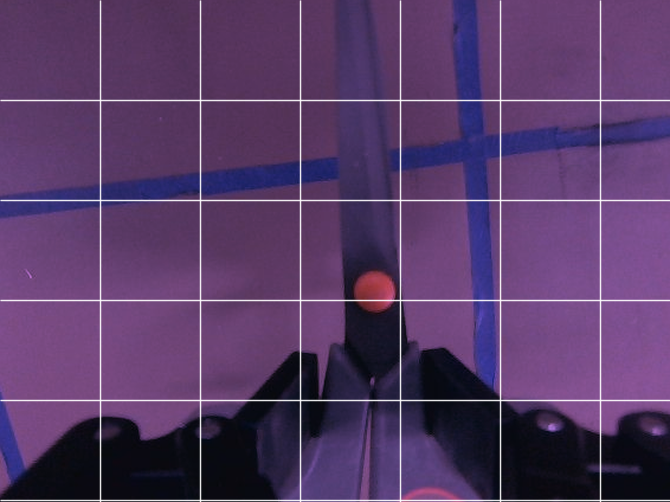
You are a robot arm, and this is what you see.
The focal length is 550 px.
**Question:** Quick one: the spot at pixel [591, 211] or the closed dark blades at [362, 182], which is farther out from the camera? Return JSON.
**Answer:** {"estimate": "spot at pixel [591, 211]"}

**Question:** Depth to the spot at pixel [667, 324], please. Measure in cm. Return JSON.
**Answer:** {"estimate_cm": 27}

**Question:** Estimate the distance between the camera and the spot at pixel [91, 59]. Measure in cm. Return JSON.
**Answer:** {"estimate_cm": 23}

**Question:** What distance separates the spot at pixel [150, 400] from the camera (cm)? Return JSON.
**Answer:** {"estimate_cm": 27}

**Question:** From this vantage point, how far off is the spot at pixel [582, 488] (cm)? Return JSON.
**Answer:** {"estimate_cm": 9}

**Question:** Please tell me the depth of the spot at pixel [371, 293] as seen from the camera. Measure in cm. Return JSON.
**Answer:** {"estimate_cm": 14}

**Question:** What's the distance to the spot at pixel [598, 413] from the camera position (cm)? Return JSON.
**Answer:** {"estimate_cm": 28}

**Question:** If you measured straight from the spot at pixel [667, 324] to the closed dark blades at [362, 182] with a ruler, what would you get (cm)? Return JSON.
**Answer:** {"estimate_cm": 20}

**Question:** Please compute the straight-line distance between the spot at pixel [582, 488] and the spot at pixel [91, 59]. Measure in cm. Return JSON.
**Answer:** {"estimate_cm": 24}

